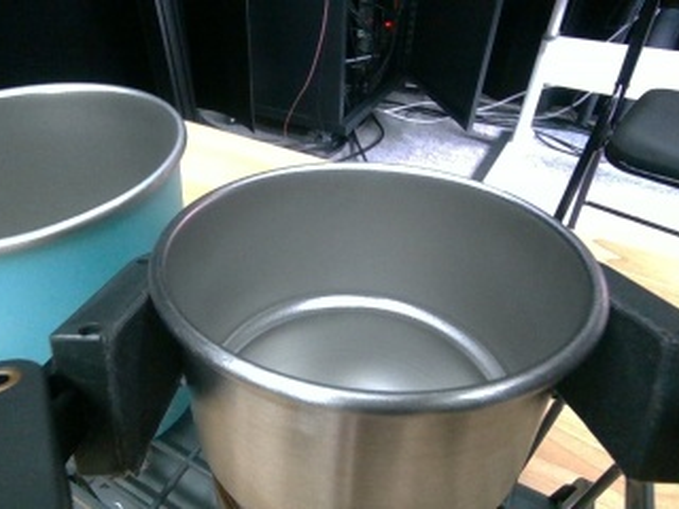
Tell me the distance from the viewpoint to the steel cup at pixel (378, 340). 0.130 m
What distance is the point at (355, 145) from the camera at? 1.755 m
Work out how far the point at (149, 136) is from the camera's viewpoint. 0.150 m
distance camera the point at (274, 47) 1.411 m
Judge whether the point at (276, 37) lies more than 3 m away from the camera. Write 1 for yes and 0 for no. 0
